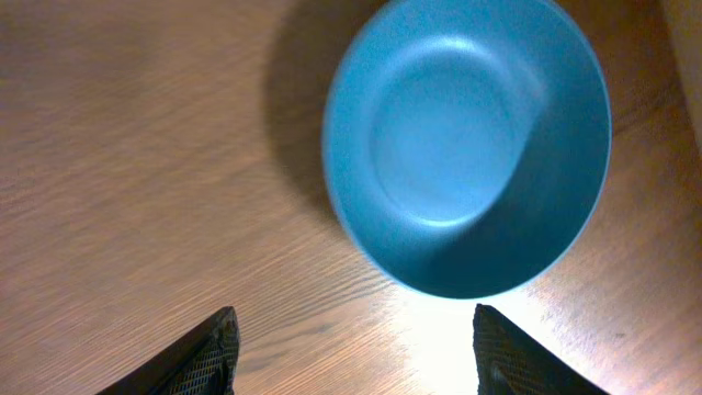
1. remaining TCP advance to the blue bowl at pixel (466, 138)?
Estimated 194 millimeters.
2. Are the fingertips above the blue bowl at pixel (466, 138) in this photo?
No.
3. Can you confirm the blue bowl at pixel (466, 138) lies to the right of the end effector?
Yes.
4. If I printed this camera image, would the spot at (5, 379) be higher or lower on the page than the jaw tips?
In the camera image, the spot at (5, 379) appears lower than the jaw tips.
